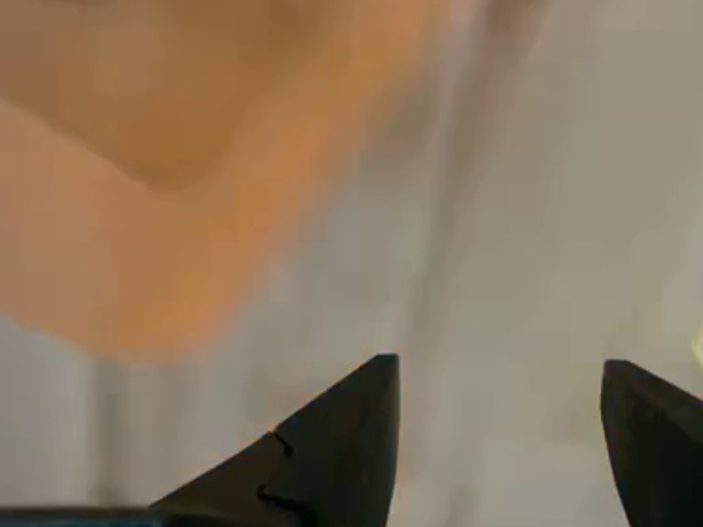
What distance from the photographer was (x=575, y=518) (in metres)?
0.233

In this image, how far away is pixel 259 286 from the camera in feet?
0.604

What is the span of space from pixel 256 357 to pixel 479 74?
4.18 inches

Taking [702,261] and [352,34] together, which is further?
[702,261]

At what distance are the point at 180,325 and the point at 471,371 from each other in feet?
0.302

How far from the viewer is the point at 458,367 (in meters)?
0.201

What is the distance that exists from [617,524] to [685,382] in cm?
7.0

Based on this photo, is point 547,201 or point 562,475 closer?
point 547,201

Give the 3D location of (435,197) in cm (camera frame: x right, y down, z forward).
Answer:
(2.5, -1.9, 17.9)

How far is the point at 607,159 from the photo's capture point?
17.9 centimetres

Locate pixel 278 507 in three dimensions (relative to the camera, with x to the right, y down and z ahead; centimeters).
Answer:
(-0.7, 2.4, 6.1)

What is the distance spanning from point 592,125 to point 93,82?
0.438ft

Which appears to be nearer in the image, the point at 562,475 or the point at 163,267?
the point at 163,267

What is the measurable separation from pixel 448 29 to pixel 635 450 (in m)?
0.121

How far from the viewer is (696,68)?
0.562ft

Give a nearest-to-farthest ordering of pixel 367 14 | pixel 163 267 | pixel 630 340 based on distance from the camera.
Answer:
pixel 367 14 → pixel 163 267 → pixel 630 340

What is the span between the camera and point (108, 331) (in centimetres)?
18.5

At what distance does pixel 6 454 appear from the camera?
0.644 feet

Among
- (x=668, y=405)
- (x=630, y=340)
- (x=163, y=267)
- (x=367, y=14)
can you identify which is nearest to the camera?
(x=668, y=405)

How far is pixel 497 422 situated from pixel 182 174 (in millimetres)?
131

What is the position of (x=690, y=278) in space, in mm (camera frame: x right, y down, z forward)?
(118, 5, 197)

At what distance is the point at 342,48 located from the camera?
0.532 ft

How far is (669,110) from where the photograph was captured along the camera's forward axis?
0.575 feet
